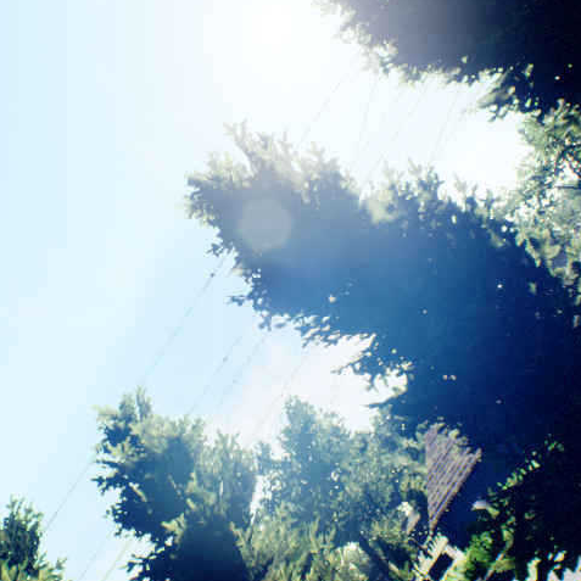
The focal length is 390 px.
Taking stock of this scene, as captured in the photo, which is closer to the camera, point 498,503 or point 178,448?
point 498,503

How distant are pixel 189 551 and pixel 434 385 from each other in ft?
15.1

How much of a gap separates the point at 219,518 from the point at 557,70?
9742 mm

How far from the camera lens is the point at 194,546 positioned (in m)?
6.16

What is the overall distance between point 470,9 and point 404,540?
5322cm

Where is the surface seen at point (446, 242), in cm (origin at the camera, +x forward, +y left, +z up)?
(580, -223, 70)

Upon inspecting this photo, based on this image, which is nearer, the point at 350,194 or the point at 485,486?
the point at 350,194

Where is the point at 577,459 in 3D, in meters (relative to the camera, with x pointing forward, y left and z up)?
(4.50, -3.06, -1.81)

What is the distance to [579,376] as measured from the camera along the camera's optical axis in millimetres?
5009

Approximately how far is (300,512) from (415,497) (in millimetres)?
28707

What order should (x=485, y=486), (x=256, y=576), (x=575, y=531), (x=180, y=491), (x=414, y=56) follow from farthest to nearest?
(x=485, y=486) → (x=414, y=56) → (x=180, y=491) → (x=256, y=576) → (x=575, y=531)

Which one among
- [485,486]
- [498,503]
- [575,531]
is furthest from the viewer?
[485,486]

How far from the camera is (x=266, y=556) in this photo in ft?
20.8

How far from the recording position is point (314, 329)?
8.53m

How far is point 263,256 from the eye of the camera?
712 cm

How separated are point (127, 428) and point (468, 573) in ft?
66.3

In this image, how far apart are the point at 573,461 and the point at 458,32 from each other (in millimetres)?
7616

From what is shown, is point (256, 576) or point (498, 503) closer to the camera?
point (498, 503)

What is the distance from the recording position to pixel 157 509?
256 inches

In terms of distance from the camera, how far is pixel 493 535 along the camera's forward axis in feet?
14.8

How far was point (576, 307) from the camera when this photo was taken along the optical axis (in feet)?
14.3

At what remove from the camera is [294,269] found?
21.5 feet

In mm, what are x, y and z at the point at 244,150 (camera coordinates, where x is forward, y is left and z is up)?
(8100, 1002, 2975)
